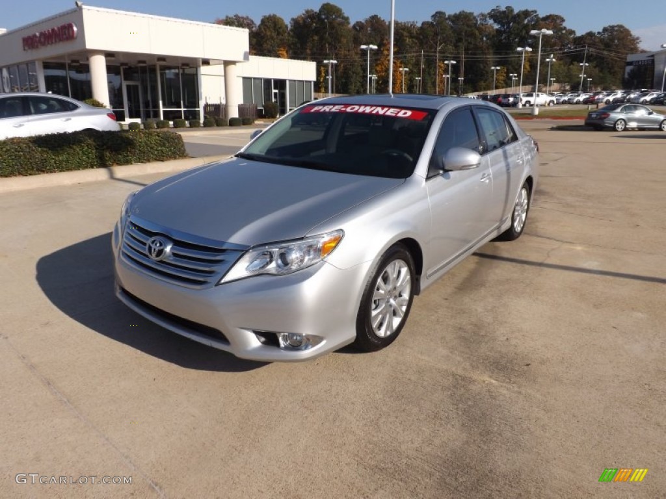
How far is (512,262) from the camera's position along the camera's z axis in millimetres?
5711

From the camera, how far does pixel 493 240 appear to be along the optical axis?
255 inches

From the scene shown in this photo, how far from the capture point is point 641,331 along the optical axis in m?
4.12

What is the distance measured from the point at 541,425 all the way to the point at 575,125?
30585 millimetres

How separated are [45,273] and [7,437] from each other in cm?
259

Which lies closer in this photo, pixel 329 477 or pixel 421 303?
pixel 329 477

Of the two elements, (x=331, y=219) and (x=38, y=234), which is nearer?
(x=331, y=219)

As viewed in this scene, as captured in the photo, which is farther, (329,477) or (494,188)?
(494,188)

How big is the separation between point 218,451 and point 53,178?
795cm

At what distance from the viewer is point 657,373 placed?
138 inches

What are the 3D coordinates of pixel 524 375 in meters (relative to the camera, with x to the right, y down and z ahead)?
(1.22, 0.80, 3.48)

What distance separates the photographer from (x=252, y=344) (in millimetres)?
3074

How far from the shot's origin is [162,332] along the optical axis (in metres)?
3.87

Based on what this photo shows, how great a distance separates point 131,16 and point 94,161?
17086mm

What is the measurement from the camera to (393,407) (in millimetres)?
3102

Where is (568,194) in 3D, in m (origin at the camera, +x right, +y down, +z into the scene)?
(4.07, -0.95, 9.43)

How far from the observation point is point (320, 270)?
304 centimetres

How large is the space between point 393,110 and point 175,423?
2.99 metres

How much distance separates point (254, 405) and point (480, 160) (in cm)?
272

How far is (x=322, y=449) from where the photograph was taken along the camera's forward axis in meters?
2.74

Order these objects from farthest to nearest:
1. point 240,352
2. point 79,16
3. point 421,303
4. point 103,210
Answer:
point 79,16
point 103,210
point 421,303
point 240,352

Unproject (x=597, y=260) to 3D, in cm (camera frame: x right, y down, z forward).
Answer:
(280, 12, 577)

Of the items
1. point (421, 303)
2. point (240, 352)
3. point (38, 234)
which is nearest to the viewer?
point (240, 352)
